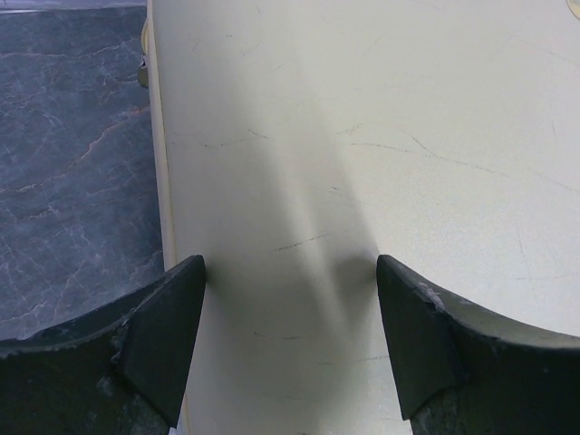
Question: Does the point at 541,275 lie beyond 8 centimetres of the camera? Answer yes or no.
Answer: Yes.

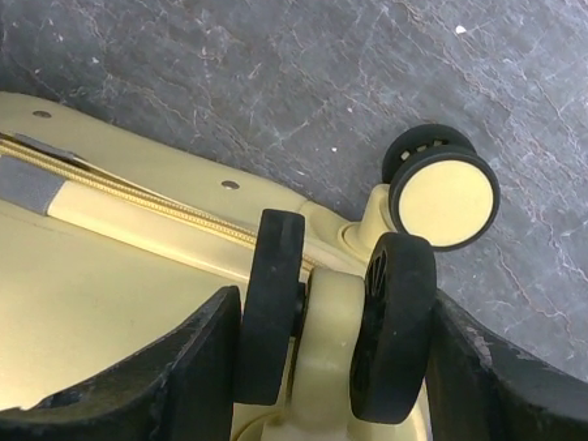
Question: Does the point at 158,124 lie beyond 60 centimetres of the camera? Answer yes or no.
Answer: No.

